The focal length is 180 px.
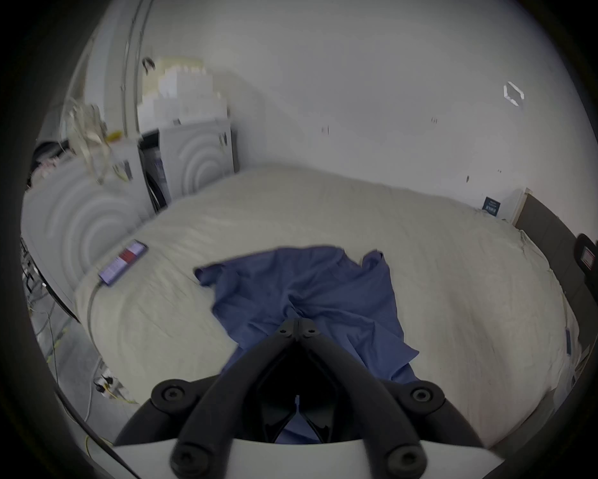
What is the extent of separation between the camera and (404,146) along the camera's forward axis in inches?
33.74

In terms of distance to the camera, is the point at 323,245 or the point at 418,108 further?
the point at 418,108

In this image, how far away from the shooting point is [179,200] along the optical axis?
629 mm

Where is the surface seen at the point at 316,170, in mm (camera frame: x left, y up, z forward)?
(-109, 419, 1050)

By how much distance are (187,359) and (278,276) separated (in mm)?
229

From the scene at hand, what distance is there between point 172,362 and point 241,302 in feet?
0.533

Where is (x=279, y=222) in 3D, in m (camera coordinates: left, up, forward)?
(0.056, 0.048, 0.519)

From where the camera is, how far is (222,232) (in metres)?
0.469

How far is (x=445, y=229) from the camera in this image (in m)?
0.562

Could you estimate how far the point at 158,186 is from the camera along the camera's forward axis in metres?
0.666

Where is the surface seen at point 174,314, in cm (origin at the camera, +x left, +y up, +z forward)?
(22.7, -13.7, 26.3)

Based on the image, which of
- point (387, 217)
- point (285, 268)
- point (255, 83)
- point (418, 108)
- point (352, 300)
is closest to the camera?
point (352, 300)

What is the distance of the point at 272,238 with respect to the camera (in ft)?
1.504

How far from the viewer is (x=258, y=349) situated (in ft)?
0.243

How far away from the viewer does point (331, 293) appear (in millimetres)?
304

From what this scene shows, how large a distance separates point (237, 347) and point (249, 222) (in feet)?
1.162

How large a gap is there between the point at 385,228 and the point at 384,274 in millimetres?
230

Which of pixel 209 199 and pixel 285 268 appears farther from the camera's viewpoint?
pixel 209 199

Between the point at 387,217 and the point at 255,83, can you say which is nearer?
the point at 387,217

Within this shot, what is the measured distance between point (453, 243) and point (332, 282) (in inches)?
19.88

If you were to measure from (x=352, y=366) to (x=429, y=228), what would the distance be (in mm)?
678

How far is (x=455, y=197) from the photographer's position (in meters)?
0.886

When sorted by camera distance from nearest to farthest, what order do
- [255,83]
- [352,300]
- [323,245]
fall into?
[352,300], [323,245], [255,83]
